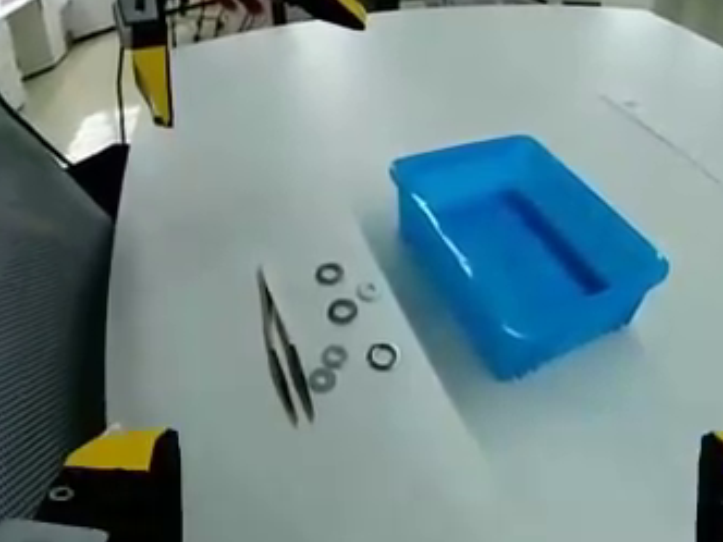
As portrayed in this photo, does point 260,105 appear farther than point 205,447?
Yes

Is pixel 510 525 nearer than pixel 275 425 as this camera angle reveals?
Yes

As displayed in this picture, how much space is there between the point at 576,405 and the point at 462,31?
0.670 metres

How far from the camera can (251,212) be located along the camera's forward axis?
37.0cm

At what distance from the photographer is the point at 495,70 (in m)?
0.557

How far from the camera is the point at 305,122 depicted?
47.2 centimetres

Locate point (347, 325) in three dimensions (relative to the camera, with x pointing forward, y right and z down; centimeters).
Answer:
(28.6, -0.9, 3.4)

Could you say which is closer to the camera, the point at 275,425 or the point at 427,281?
the point at 275,425

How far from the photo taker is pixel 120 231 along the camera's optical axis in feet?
1.190

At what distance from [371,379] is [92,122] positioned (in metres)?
2.552

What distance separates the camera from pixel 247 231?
35.3 centimetres

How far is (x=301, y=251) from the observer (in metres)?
0.335

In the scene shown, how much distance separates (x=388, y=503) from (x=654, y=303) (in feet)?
0.731

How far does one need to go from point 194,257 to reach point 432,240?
18.0cm

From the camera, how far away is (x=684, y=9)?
2136 millimetres

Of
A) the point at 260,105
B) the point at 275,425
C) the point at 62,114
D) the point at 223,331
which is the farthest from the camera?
the point at 62,114

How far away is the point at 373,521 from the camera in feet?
0.658

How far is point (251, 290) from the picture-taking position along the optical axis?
12.23 inches

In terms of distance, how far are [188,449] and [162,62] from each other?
22.8 cm

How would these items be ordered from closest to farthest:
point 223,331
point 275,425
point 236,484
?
point 236,484 < point 275,425 < point 223,331

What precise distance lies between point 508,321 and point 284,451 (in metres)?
0.135

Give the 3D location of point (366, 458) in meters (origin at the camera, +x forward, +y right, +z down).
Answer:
(0.225, 0.000, 0.096)

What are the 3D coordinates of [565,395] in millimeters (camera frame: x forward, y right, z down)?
(237, 113, 73)
